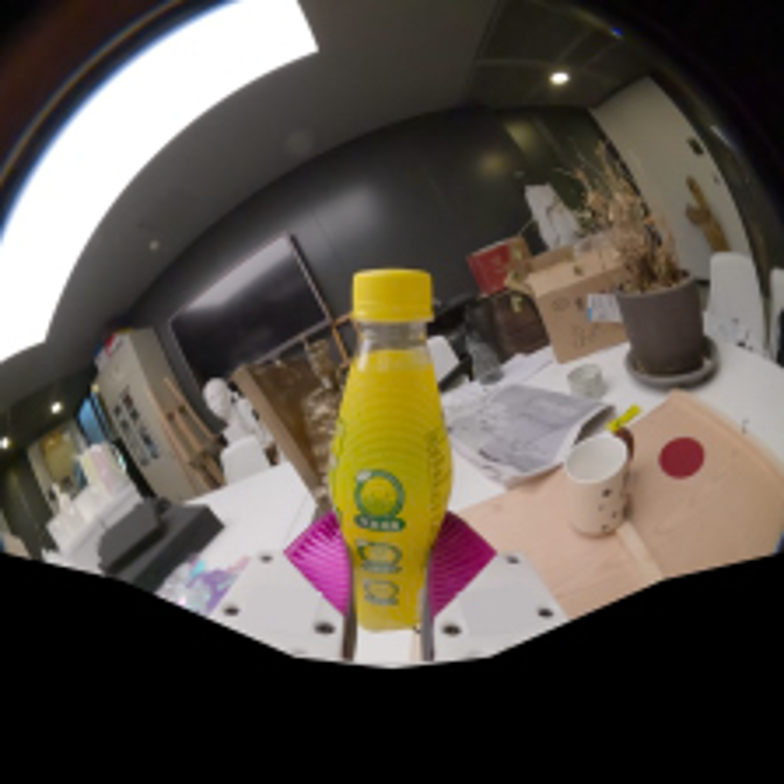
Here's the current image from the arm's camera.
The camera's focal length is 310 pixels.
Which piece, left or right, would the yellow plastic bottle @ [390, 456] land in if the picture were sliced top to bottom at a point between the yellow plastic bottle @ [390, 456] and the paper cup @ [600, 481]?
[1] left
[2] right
[1]
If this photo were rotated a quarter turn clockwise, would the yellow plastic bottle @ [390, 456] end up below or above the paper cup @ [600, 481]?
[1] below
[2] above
[2]
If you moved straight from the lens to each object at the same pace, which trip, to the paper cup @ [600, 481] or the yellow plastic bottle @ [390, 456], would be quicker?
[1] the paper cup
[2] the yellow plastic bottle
[2]
